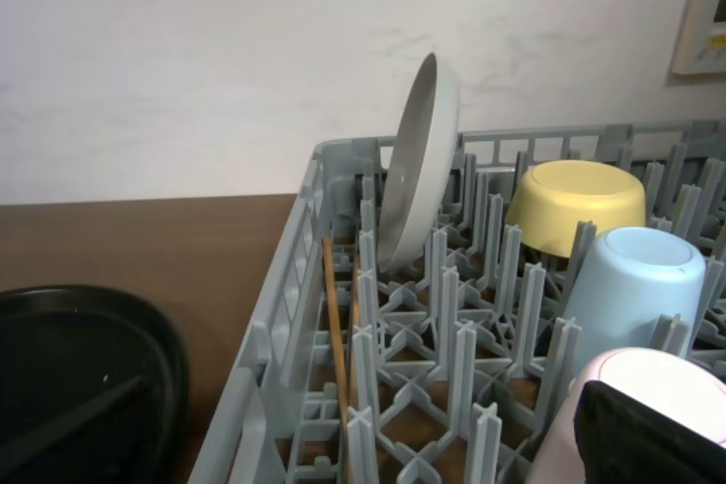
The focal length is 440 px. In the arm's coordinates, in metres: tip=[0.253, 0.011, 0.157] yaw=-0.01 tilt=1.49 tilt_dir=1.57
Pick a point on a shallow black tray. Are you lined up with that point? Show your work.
Shallow black tray: at (63, 358)
Going straight down, the gripper lands: below the image
Offset right in the image ≈ -0.264 m
Offset up in the image ≈ 0.196 m
Image right, in the arm's axes = (cos(yaw), sin(yaw)) = (cos(-0.01), sin(-0.01)) = (1.000, -0.010)
Image up, in the arm's axes = (-sin(yaw), cos(yaw)) = (0.010, 1.000)
Move = offset right * image right + offset up * image up = -0.264 * (1.000, -0.010) + 0.196 * (0.010, 1.000) = (-0.262, 0.199) m
Target = tip + move = (0.253, 0.011) + (-0.262, 0.199) = (-0.009, 0.210) m
Distance to move = sqrt((-0.262)^2 + 0.199^2) = 0.329 m
Lined up (within 0.02 m)? 0.329 >= 0.02, so no
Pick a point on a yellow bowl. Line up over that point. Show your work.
Yellow bowl: at (572, 190)
Going straight down, the gripper lands: below the image
Offset right in the image ≈ 0.160 m
Offset up in the image ≈ 0.266 m
Image right, in the arm's axes = (cos(yaw), sin(yaw)) = (cos(-0.01), sin(-0.01)) = (1.000, -0.010)
Image up, in the arm's axes = (-sin(yaw), cos(yaw)) = (0.010, 1.000)
Move = offset right * image right + offset up * image up = 0.160 * (1.000, -0.010) + 0.266 * (0.010, 1.000) = (0.163, 0.264) m
Target = tip + move = (0.253, 0.011) + (0.163, 0.264) = (0.416, 0.275) m
Distance to move = sqrt(0.163^2 + 0.264^2) = 0.310 m
Already lined up (within 0.02 m)? 0.310 >= 0.02, so no
